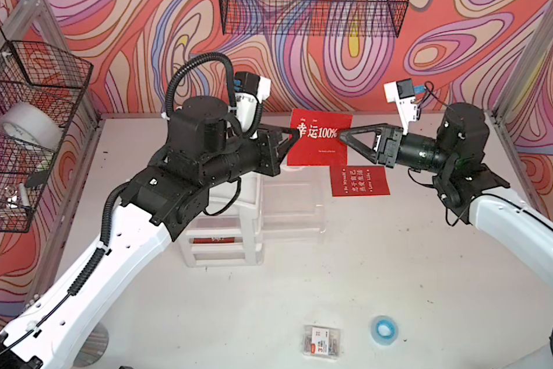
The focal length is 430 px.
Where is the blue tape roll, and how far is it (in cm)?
(385, 329), 84.8 cm
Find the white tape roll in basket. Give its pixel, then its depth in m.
(20, 120), 0.767 m
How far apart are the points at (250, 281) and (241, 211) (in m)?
0.23
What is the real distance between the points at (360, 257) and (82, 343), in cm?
64.1
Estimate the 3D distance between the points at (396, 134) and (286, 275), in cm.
41.8
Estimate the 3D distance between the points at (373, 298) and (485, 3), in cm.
73.4
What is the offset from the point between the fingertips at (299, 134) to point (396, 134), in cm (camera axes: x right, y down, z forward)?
15.3, 0.0, -0.7
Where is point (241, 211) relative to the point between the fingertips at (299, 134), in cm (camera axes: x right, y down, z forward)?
-10.1, 13.3, 8.2
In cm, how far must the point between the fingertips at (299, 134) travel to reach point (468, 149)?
25.4
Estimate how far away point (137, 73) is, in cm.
115.9
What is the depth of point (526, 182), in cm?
113.7
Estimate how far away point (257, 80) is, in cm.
60.8
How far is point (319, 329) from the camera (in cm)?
83.3
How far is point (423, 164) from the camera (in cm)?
70.0
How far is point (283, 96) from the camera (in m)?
1.22
